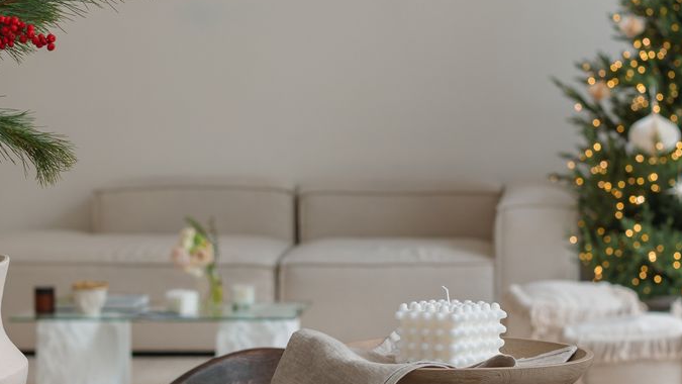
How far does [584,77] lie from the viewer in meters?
5.96

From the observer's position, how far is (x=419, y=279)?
5122 mm

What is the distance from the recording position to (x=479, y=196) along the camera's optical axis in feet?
19.3

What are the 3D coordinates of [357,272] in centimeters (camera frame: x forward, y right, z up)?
(512, 6, -33)

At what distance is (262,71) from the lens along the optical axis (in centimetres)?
613

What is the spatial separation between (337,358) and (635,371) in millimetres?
2827

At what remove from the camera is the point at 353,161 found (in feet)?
20.2

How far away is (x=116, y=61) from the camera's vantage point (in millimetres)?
6123

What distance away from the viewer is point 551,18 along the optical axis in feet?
19.8

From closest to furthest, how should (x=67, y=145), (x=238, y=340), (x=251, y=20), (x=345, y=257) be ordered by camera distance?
(x=67, y=145), (x=238, y=340), (x=345, y=257), (x=251, y=20)

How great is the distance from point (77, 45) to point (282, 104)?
1.08 metres

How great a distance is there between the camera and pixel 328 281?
16.8 feet

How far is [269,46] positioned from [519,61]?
4.04 feet

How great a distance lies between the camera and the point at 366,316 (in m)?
5.13

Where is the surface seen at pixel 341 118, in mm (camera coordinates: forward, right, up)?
(6155, -1, 366)

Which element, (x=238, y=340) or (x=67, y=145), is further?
(x=238, y=340)

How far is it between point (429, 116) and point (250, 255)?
1.41 m

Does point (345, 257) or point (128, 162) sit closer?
point (345, 257)

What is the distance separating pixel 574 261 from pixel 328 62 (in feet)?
5.61

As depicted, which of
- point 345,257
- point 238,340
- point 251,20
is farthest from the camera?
point 251,20

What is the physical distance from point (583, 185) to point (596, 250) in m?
0.30

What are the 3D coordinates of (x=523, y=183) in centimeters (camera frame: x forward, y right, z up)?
(560, 81, 4)
